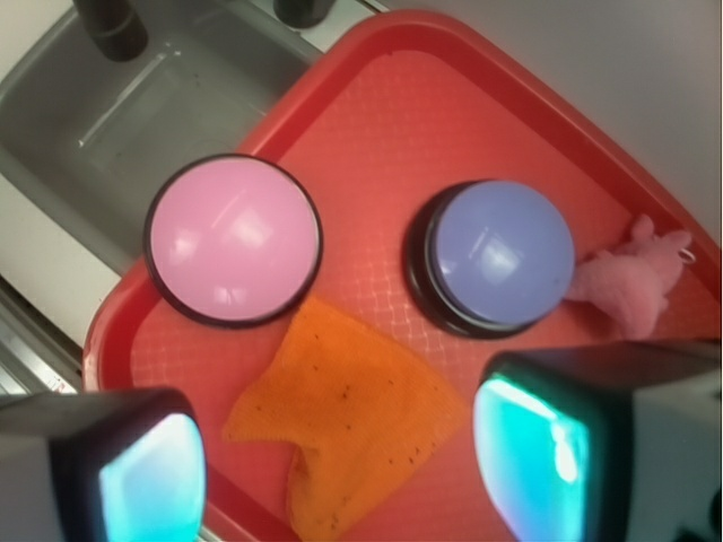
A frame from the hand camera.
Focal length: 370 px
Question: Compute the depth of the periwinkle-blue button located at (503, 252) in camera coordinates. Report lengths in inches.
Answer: Approximately 6.9in.

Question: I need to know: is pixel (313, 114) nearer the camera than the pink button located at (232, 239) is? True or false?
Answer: false

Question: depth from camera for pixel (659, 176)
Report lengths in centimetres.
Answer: Somewhere near 21.5cm.

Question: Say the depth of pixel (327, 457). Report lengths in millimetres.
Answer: That's 161mm.

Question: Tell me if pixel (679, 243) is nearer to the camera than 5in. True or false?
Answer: false

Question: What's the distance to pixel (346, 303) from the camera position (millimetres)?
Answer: It's 201mm away.

